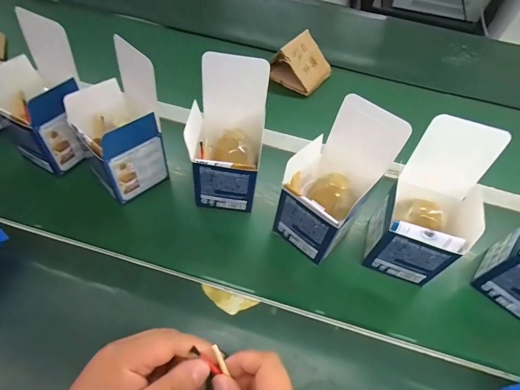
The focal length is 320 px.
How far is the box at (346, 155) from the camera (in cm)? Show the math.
Edges: (377, 106), (289, 242)
Real size ≈ 19.4 cm
Size in the image = √((377 - 289)² + (242 - 106)²) = 162 px
Depth = focal length · real size / size in the image = 320 · 19.4 / 162 = 38.3 cm
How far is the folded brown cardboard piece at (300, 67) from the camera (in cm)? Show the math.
Edges: (270, 79), (317, 44)
Real size ≈ 11.8 cm
Size in the image = √((317 - 270)² + (79 - 44)²) = 59 px
Depth = focal length · real size / size in the image = 320 · 11.8 / 59 = 64.0 cm
